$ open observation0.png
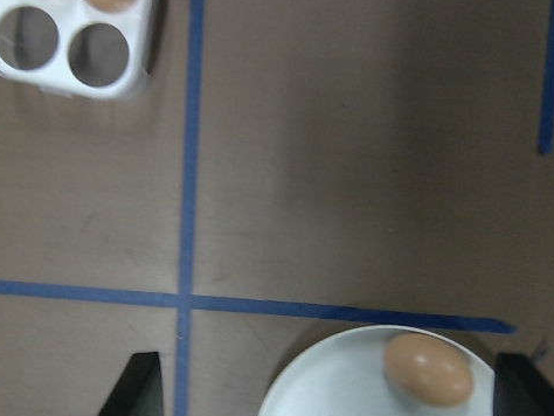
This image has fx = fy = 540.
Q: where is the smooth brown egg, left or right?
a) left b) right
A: b
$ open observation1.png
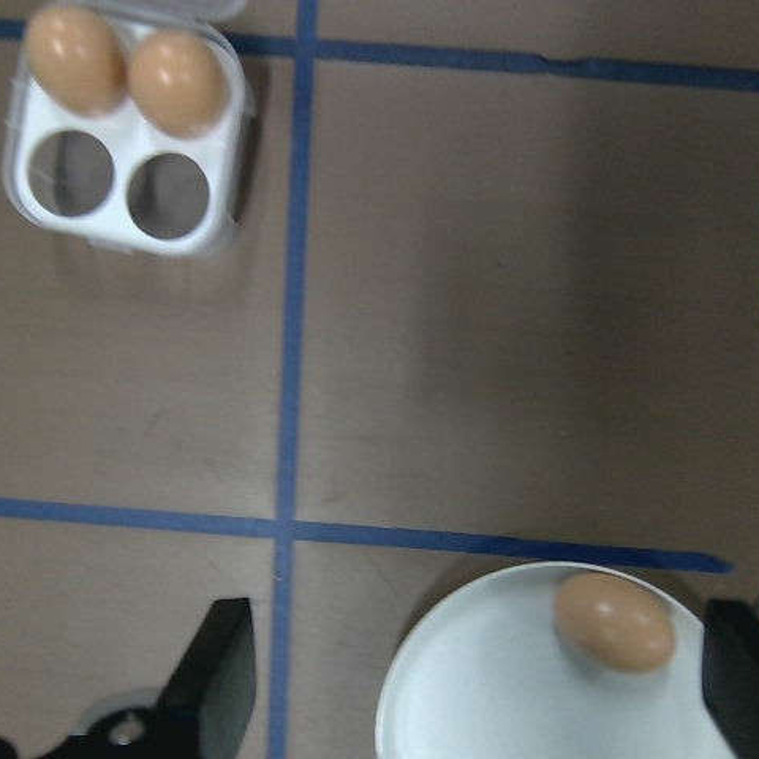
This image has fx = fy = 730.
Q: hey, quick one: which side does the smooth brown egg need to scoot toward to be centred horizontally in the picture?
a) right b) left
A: b
